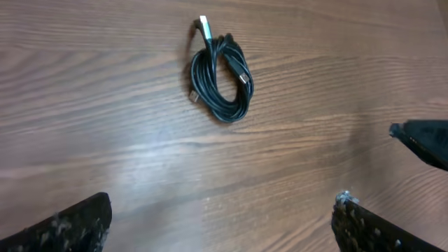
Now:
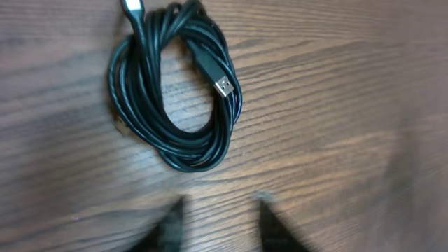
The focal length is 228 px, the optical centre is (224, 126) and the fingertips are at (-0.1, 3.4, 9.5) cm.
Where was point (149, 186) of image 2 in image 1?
[206, 131]
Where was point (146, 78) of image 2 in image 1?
[211, 71]
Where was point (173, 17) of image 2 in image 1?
[221, 42]
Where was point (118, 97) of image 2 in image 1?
[195, 80]
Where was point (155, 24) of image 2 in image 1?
[214, 45]
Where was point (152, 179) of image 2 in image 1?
[207, 127]
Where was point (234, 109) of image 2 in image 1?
[249, 90]
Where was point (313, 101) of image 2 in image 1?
[295, 91]
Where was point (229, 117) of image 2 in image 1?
[247, 95]
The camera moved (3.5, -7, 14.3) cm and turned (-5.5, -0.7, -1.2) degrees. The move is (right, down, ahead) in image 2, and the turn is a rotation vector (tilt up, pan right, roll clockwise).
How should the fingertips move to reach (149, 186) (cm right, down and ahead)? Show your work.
Match in image 1: (206, 131)
Lens distortion: small
With the camera's turn undone = (206, 131) rotated by (5.5, 0.7, 1.2) degrees = (209, 109)
Disparity in y = 109 - 186 = -77 px
Pixels from centre = 109 - 126 = -17 px
Depth = (focal length × move down - pixels from centre × move ahead) / disparity = (228 × (-7) - (-17) × 14.3) / (-77) = (-1596 - (-243.1)) / (-77) = -1352.9 / (-77) = 17.6 cm
Right of the camera = (x - centre x) × depth / focal length = (149 - 224) × 17.6 / 228 = -5.8 cm
Down from the camera = (y - centre y) × depth / focal length = (186 - 126) × 17.6 / 228 = 4.6 cm
Offset = (right, down, depth) - fingertips = (-5.8, 4.6, 17.6) - (-0.1, 3.4, 9.5) = (-5.7, 1.2, 8.1) cm
If I closed now, would that point be between the fingertips? no
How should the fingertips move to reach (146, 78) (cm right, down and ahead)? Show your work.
Match in image 1: (211, 71)
Lens distortion: small
With the camera's turn undone = (211, 71) rotated by (5.5, 0.7, 1.2) degrees = (215, 47)
Disparity in x = 215 - 146 = 69 px
Pixels from centre = 215 - 224 = -9 px
Depth = (focal length × move right - pixels from centre × move ahead) / disparity = (228 × 3.5 - (-9) × 14.3) / 69 = (798 - (-128.7)) / 69 = 926.7 / 69 = 13.4 cm
Right of the camera = (x - centre x) × depth / focal length = (146 - 224) × 13.4 / 228 = -4.6 cm
Down from the camera = (y - centre y) × depth / focal length = (78 - 126) × 13.4 / 228 = -2.8 cm
Offset = (right, down, depth) - fingertips = (-4.6, -2.8, 13.4) - (-0.1, 3.4, 9.5) = (-4.5, -6.2, 3.9) cm
If I closed now, would that point be between the fingertips? no
